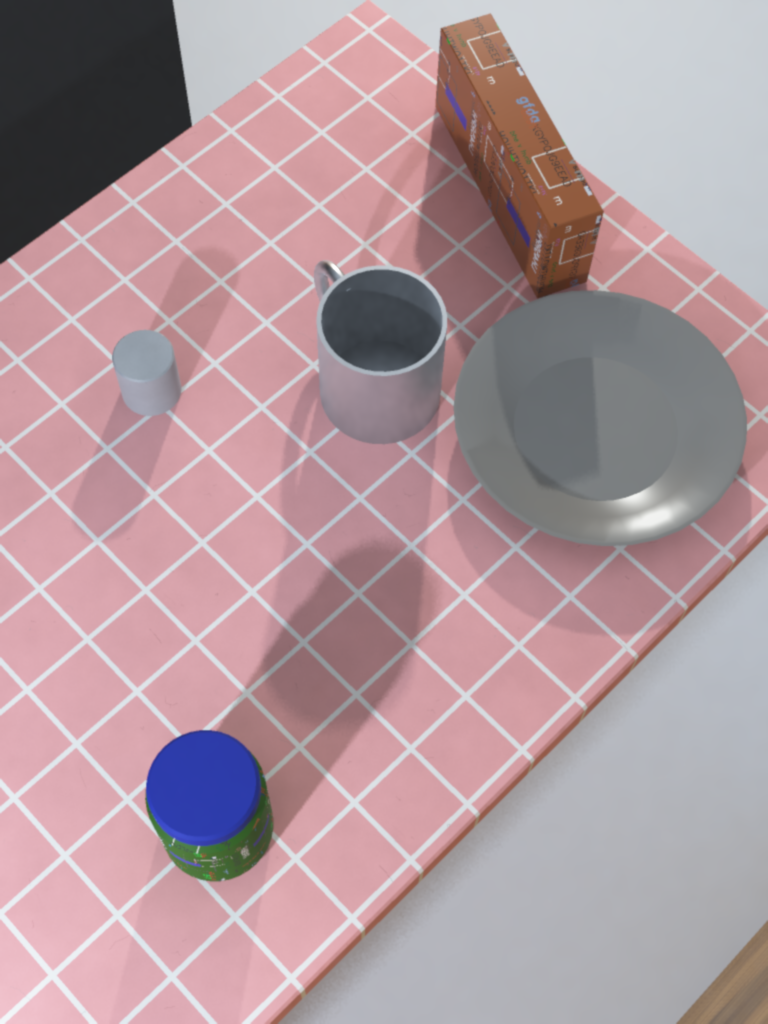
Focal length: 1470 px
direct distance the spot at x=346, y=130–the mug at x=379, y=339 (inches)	7.6
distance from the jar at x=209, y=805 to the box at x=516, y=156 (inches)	19.5
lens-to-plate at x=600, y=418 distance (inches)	40.2
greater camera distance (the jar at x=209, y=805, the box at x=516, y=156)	box
